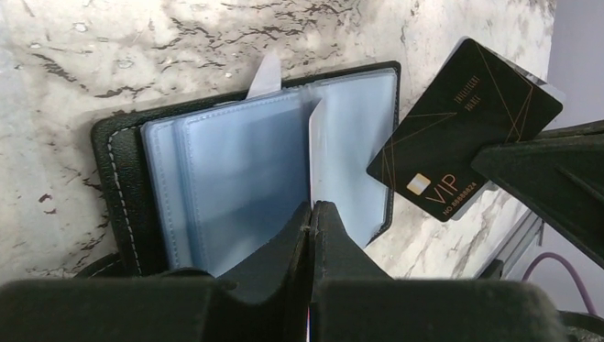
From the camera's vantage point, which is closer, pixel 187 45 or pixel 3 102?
pixel 3 102

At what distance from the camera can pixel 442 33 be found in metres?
0.262

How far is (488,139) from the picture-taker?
7.30 inches

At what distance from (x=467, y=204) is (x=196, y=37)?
0.155 meters

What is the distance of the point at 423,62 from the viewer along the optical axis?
251 millimetres

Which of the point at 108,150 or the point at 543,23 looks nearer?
the point at 108,150

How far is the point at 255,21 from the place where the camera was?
150mm

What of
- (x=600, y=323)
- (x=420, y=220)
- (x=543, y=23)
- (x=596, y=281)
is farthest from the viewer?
(x=596, y=281)

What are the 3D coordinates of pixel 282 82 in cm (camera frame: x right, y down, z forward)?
(-0.8, -3.6, 16.4)

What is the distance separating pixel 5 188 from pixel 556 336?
0.121 m

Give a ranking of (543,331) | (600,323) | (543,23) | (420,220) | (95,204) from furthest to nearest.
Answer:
(543,23) → (600,323) → (420,220) → (95,204) → (543,331)

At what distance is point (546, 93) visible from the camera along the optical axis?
0.166 m

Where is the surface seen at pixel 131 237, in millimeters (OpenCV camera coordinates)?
(-51, 20, 124)

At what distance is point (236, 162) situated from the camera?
0.143 meters

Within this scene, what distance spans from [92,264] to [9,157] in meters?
0.038

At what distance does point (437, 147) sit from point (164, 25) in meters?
0.137

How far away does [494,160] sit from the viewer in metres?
0.183

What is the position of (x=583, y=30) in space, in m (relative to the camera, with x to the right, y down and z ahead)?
(0.380, -0.189, 0.498)

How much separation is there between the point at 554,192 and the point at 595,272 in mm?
551

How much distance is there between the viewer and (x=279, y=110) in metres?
0.154

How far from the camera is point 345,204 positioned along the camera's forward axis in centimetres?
20.5

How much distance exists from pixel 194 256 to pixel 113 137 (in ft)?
0.158
